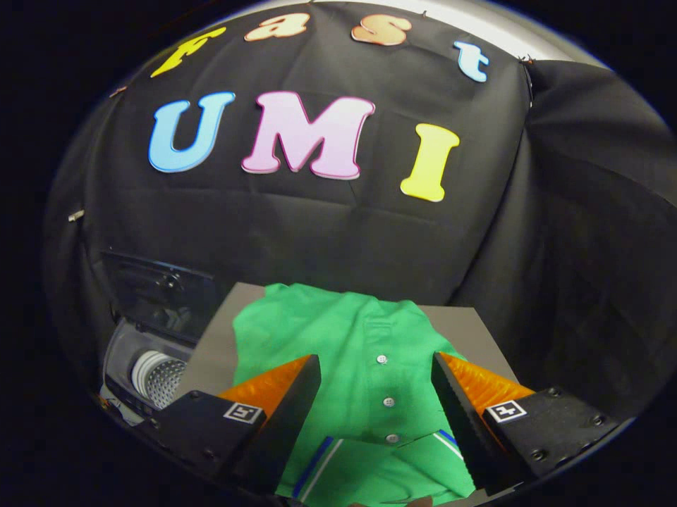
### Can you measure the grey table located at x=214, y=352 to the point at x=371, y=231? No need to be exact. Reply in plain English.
The straight-line distance between the grey table located at x=214, y=352 and the point at x=371, y=231 is 63 cm.

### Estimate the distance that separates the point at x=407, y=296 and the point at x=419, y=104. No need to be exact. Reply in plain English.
The distance separating the point at x=407, y=296 and the point at x=419, y=104 is roughly 83 cm.

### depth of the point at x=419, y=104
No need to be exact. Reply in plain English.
From the lens, the point at x=419, y=104 is about 56 cm away.

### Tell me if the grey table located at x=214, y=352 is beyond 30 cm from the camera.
no

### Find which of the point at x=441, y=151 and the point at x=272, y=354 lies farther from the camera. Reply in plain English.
Of the point at x=441, y=151 and the point at x=272, y=354, the more distant from the viewpoint is the point at x=441, y=151.

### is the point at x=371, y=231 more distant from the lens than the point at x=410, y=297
no

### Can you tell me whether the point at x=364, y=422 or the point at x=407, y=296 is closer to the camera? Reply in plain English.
Of the point at x=364, y=422 and the point at x=407, y=296, the one in front from the camera's view is the point at x=364, y=422.

